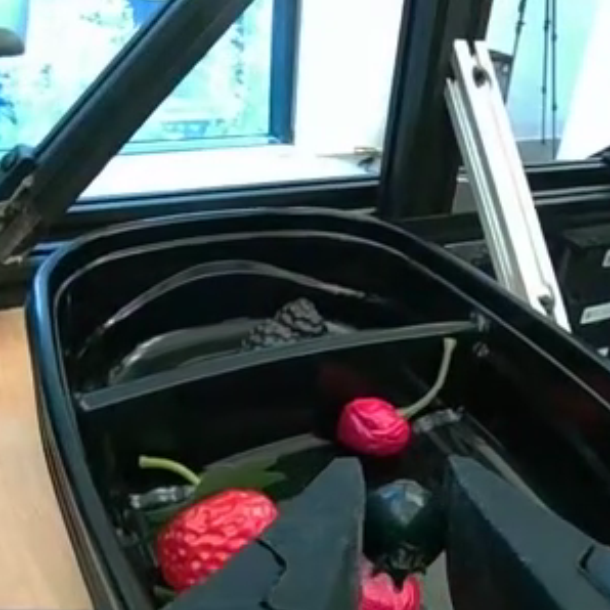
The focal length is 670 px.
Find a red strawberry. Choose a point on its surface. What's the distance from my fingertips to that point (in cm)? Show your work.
Where the fingertips would meet: pixel (405, 486), depth ~ 11.0 cm
Red strawberry: pixel (222, 525), depth ~ 16.0 cm
Forward = object depth - fingertip depth = 16.0 - 11.0 = 5.0 cm
Right of the fingertips ~ -3.9 cm
Down from the fingertips ~ 1.8 cm
Distance = sqrt(forward**2 + right**2 + down**2) = sqrt(5.0**2 + (-3.9)**2 + 1.8**2) = 6.6 cm
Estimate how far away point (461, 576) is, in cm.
9.0
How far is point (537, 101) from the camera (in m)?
3.031
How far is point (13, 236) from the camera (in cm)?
27.4
